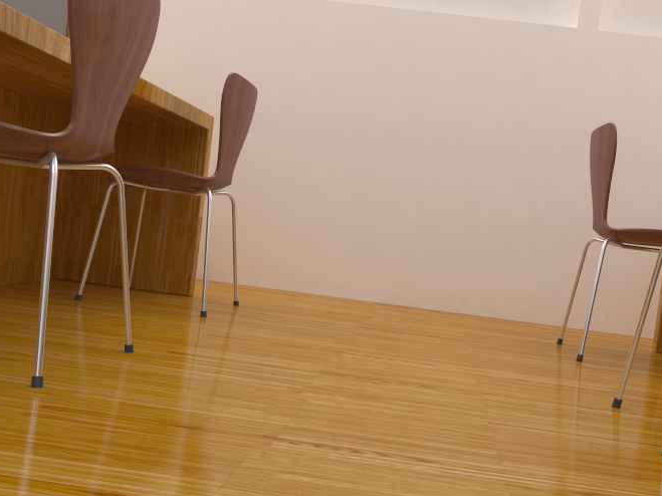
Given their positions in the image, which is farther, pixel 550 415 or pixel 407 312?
pixel 407 312

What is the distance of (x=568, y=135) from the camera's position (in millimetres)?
3589

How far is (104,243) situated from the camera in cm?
302

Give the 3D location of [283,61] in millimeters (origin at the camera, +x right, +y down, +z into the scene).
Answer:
(-193, -769, 3719)

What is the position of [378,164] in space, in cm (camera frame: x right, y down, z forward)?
(20, -35, 368)

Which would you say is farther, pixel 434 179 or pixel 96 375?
pixel 434 179

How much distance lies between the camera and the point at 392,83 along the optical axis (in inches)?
144

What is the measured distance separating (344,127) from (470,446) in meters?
2.52

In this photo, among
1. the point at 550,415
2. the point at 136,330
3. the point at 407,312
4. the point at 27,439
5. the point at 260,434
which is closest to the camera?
the point at 27,439

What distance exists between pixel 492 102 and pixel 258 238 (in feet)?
3.66

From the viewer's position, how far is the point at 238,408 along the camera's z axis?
1384 mm

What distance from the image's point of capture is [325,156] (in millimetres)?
3706

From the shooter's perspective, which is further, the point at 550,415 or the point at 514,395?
the point at 514,395

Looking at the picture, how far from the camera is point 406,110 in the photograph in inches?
144

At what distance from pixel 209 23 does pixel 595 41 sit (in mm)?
1582

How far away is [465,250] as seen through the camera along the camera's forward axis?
3.64 meters

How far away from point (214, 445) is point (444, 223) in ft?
8.53

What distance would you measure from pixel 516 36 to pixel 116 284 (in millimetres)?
1864

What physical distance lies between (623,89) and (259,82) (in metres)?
1.48

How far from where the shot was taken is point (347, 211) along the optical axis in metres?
3.70

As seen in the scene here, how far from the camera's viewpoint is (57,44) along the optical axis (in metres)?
1.79

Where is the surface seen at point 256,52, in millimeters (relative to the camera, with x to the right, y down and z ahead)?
(-306, -808, 3733)

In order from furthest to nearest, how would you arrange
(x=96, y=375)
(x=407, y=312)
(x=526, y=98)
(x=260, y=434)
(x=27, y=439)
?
(x=526, y=98) > (x=407, y=312) > (x=96, y=375) > (x=260, y=434) > (x=27, y=439)
